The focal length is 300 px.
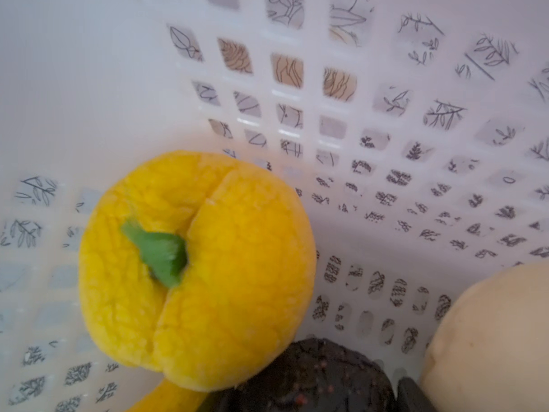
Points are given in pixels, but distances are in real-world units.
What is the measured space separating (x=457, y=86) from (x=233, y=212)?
0.05m

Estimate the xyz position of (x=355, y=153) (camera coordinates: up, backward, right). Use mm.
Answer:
(13, -78, 22)

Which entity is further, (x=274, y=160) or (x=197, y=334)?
(x=274, y=160)

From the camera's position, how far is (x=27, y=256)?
0.280ft

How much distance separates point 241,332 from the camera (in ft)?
0.23

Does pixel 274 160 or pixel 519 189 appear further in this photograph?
pixel 274 160

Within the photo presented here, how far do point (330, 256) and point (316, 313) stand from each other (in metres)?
0.02

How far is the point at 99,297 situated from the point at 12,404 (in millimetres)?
46

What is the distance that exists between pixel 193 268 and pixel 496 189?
7.6 cm

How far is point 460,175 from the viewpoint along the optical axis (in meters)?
0.07

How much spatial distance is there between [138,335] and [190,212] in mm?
29

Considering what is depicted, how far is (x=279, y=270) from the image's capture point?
0.07 m

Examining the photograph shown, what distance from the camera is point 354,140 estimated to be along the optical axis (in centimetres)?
7.4

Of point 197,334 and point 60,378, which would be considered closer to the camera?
point 197,334

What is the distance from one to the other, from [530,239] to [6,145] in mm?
137

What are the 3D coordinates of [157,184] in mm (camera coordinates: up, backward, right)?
(5, -80, -28)

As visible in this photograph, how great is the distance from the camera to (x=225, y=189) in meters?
0.08

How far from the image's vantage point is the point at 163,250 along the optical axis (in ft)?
0.24

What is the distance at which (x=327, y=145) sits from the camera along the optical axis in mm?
80

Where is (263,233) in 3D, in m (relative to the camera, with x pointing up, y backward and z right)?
(-0.006, -0.074, -0.002)

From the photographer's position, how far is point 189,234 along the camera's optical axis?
0.249 ft
